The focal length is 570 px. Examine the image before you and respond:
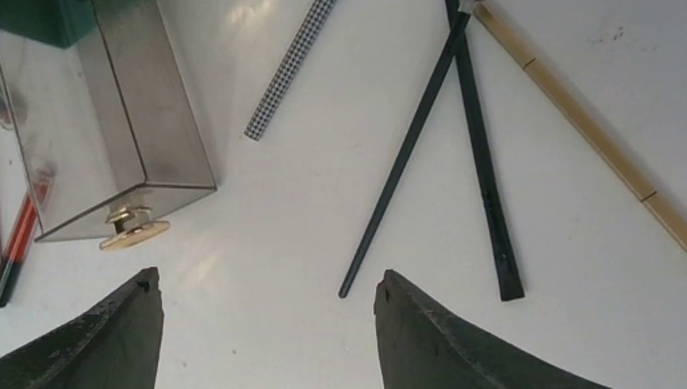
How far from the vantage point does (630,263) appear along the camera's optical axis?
0.817ft

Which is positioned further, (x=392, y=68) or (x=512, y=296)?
(x=392, y=68)

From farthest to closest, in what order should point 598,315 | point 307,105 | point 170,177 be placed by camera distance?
1. point 307,105
2. point 170,177
3. point 598,315

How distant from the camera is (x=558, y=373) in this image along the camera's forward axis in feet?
0.291

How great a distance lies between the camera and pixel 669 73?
0.248 meters

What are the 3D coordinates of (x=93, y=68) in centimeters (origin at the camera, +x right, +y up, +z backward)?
(-16.4, 8.3, -36.1)

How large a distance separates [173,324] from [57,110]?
6.65 inches

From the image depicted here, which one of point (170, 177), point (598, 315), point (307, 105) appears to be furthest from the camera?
point (307, 105)

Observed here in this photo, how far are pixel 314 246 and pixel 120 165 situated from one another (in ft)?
0.472

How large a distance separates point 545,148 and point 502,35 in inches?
2.12

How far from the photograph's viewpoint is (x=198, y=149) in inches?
12.59

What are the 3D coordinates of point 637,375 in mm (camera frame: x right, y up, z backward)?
(119, -74, -246)

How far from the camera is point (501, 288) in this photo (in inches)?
10.35

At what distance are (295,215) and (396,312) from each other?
0.183 m

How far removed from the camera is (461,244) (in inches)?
10.77

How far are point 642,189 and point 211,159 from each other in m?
0.212

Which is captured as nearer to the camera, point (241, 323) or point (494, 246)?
point (494, 246)

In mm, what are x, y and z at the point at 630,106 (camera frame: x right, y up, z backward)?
(117, 36, -252)

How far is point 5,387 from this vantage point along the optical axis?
0.070 metres

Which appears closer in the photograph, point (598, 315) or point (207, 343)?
point (598, 315)

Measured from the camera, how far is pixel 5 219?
388 millimetres

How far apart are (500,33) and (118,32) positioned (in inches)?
7.41

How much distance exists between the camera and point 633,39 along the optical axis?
25.3 cm
